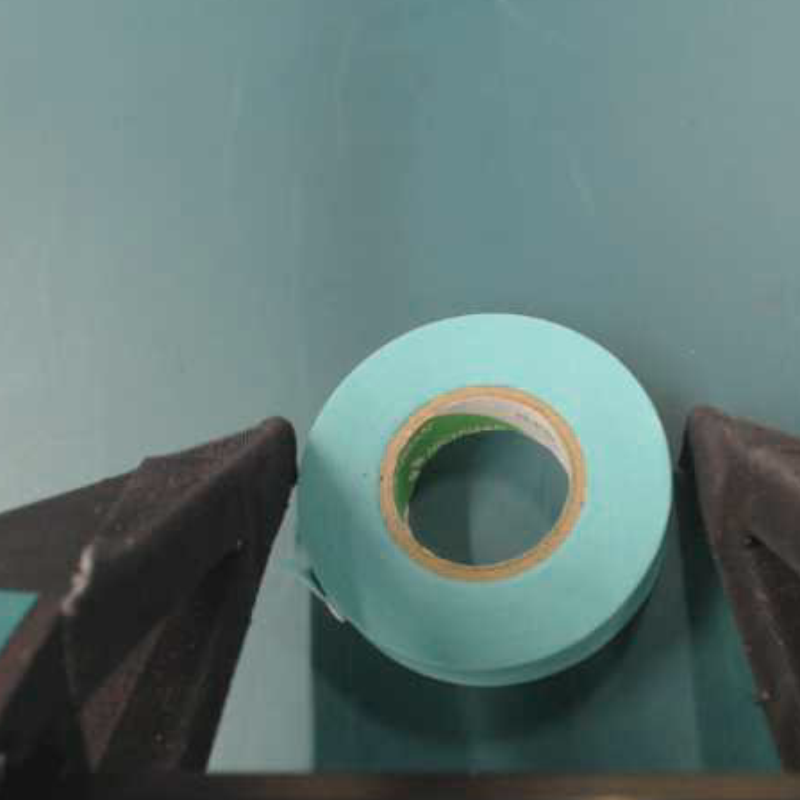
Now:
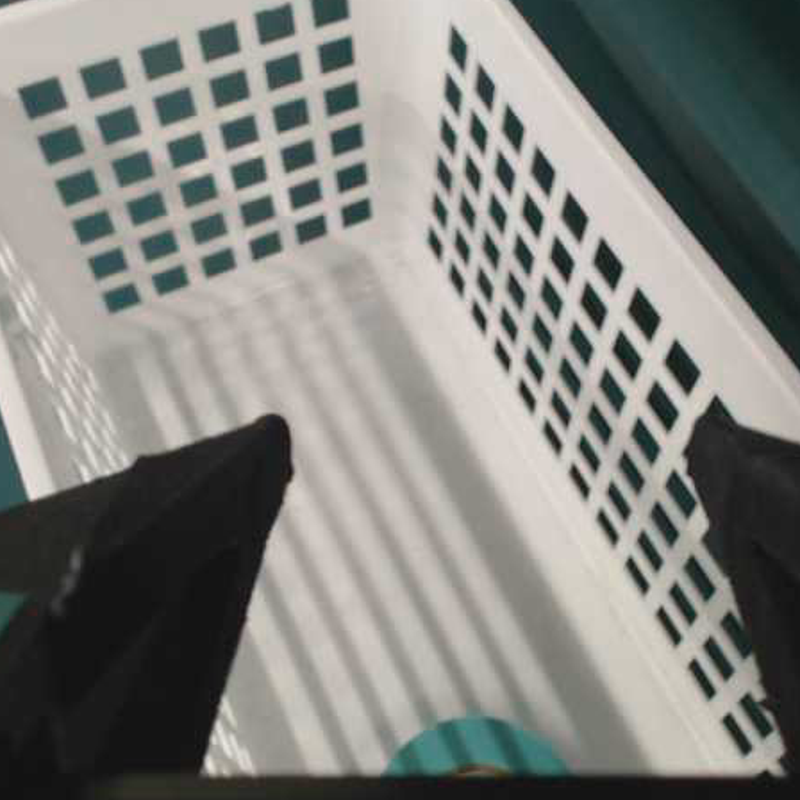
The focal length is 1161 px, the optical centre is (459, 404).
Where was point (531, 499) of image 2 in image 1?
out of view
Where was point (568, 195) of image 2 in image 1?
out of view
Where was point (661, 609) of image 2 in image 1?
out of view
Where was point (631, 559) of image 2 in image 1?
out of view
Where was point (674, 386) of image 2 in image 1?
out of view
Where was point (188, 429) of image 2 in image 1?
out of view
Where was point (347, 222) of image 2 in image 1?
out of view
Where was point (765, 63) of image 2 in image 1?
out of view
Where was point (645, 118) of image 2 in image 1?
out of view
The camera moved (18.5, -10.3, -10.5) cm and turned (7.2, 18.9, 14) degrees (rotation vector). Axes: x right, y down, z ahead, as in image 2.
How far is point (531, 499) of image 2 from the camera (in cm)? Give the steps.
In image 1: out of view, so can't triangulate
Estimated depth ≈ 34.1 cm
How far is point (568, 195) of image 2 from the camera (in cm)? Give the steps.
In image 1: out of view, so can't triangulate
Estimated depth ≈ 27.2 cm
